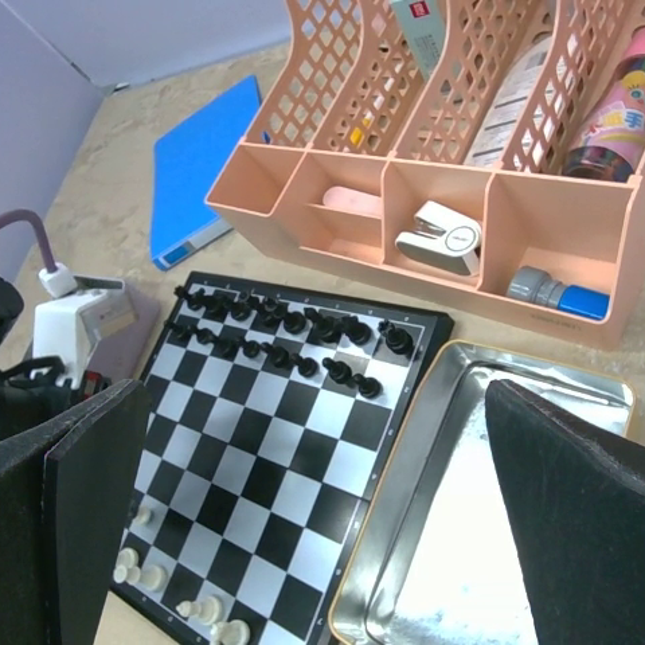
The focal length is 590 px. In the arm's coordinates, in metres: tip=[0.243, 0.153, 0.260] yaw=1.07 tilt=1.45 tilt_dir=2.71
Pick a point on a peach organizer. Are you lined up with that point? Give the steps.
Peach organizer: at (363, 126)
Where the gripper would land if lowered straight down: (538, 545)
Offset right in the picture: about -0.082 m
Offset up in the picture: about 0.373 m
Picture right, in the arm's axes = (cos(yaw), sin(yaw)) = (cos(1.07), sin(1.07)) = (0.480, 0.877)
Picture up, in the arm's axes = (-sin(yaw), cos(yaw)) = (-0.877, 0.480)
Move = offset right * picture right + offset up * picture up = -0.082 * (0.480, 0.877) + 0.373 * (-0.877, 0.480) = (-0.366, 0.107) m
Goal = tip + move = (0.243, 0.153) + (-0.366, 0.107) = (-0.123, 0.260) m
Distance to move = sqrt((-0.366)^2 + 0.107^2) = 0.381 m
Lined up (within 0.02 m)? 0.381 >= 0.02, so no
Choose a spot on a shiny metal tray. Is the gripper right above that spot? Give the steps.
Shiny metal tray: at (430, 590)
Where the gripper would land if lowered straight down: (538, 545)
Offset right in the picture: about -0.068 m
Offset up in the picture: about -0.019 m
Picture right, in the arm's axes = (cos(yaw), sin(yaw)) = (cos(1.07), sin(1.07)) = (0.480, 0.877)
Picture up, in the arm's axes = (-sin(yaw), cos(yaw)) = (-0.877, 0.480)
Move = offset right * picture right + offset up * picture up = -0.068 * (0.480, 0.877) + (-0.019) * (-0.877, 0.480) = (-0.016, -0.069) m
Goal = tip + move = (0.243, 0.153) + (-0.016, -0.069) = (0.227, 0.084) m
Distance to move = sqrt((-0.016)^2 + (-0.069)^2) = 0.071 m
Lined up (within 0.02 m)? 0.071 >= 0.02, so no
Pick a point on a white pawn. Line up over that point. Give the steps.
White pawn: at (204, 610)
Where the gripper would land if lowered straight down: (538, 545)
Offset right in the picture: about -0.229 m
Offset up in the picture: about -0.024 m
Picture right, in the arm's axes = (cos(yaw), sin(yaw)) = (cos(1.07), sin(1.07)) = (0.480, 0.877)
Picture up, in the arm's axes = (-sin(yaw), cos(yaw)) = (-0.877, 0.480)
Move = offset right * picture right + offset up * picture up = -0.229 * (0.480, 0.877) + (-0.024) * (-0.877, 0.480) = (-0.089, -0.212) m
Goal = tip + move = (0.243, 0.153) + (-0.089, -0.212) = (0.154, -0.059) m
Distance to move = sqrt((-0.089)^2 + (-0.212)^2) = 0.230 m
Already lined up (within 0.02 m)? 0.230 >= 0.02, so no
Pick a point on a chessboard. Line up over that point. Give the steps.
Chessboard: at (284, 368)
Where the gripper would land if lowered straight down: (538, 545)
Offset right in the picture: about -0.167 m
Offset up in the picture: about 0.149 m
Picture right, in the arm's axes = (cos(yaw), sin(yaw)) = (cos(1.07), sin(1.07)) = (0.480, 0.877)
Picture up, in the arm's axes = (-sin(yaw), cos(yaw)) = (-0.877, 0.480)
Move = offset right * picture right + offset up * picture up = -0.167 * (0.480, 0.877) + 0.149 * (-0.877, 0.480) = (-0.211, -0.075) m
Goal = tip + move = (0.243, 0.153) + (-0.211, -0.075) = (0.032, 0.078) m
Distance to move = sqrt((-0.211)^2 + (-0.075)^2) = 0.224 m
Already lined up (within 0.02 m)? 0.224 >= 0.02, so no
